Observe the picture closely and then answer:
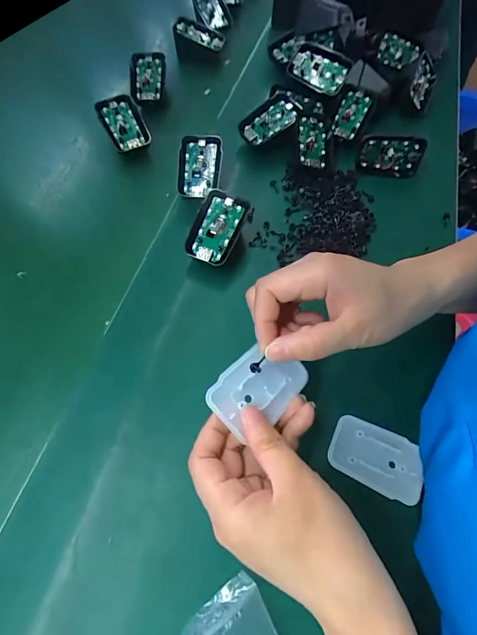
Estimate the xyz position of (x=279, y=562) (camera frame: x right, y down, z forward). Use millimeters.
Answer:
(18, 111, 164)

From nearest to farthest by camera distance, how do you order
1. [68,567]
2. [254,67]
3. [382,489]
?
1. [68,567]
2. [382,489]
3. [254,67]

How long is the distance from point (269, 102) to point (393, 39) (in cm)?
20.4

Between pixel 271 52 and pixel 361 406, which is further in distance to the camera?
pixel 271 52

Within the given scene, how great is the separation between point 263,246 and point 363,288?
171 mm

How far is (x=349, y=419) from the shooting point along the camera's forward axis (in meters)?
0.28

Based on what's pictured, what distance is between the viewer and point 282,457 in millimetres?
197

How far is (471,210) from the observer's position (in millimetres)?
691

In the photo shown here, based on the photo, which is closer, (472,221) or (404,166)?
(404,166)

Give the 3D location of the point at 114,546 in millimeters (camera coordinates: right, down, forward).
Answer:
(-83, 154, 243)

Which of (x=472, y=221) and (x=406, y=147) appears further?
(x=472, y=221)

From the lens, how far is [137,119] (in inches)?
16.17

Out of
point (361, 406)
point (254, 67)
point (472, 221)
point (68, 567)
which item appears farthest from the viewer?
point (472, 221)

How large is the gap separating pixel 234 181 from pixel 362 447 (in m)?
0.29

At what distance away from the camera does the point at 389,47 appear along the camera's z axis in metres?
0.47

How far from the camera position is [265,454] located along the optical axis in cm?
20.0

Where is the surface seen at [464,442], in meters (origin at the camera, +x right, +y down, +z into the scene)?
(0.116, 0.064, 0.185)

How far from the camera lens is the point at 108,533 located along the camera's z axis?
246 millimetres

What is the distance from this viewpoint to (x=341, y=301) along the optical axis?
0.21 m

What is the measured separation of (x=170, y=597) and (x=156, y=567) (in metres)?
0.02

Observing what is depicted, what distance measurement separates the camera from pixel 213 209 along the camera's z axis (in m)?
0.34

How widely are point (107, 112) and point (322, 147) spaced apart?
247mm

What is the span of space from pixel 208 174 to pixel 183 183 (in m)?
0.03
